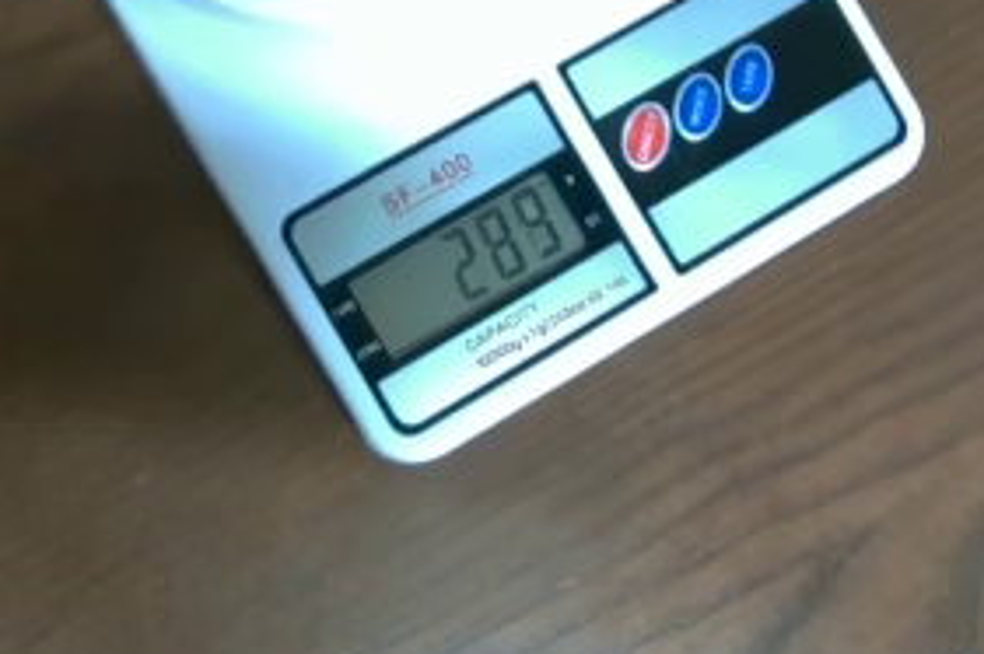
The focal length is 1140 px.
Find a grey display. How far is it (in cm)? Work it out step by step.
Pixel: (509, 243)
Edge pixels: (371, 320), (566, 209)
Size in the image = √((566 − 371)² + (320 − 209)²) = 224 px
Actual size ≈ 5.1 cm
Depth = focal length × actual size / size in the image = 1140 × 5.1 / 224 = 26.0 cm
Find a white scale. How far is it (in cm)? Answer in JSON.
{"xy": [534, 85], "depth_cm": 25.7}
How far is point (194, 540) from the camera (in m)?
0.256
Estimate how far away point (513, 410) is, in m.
0.264
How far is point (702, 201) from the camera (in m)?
0.260
